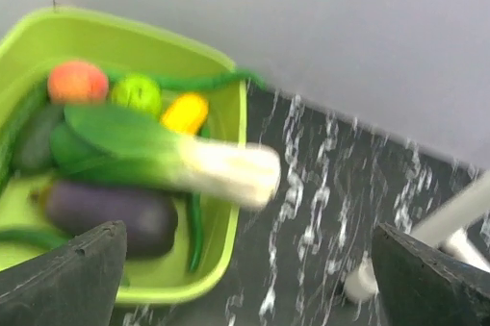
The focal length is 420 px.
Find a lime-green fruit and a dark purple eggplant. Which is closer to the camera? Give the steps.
Lime-green fruit: pixel (137, 92), depth ≈ 49.3 cm
Dark purple eggplant: pixel (78, 205), depth ≈ 38.9 cm
Compare the depths: 38.9 < 49.3
Answer: dark purple eggplant
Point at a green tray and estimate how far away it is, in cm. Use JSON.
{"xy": [61, 34], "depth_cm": 50.3}
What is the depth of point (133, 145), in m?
0.402
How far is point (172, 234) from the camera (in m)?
0.414
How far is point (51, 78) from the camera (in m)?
0.474
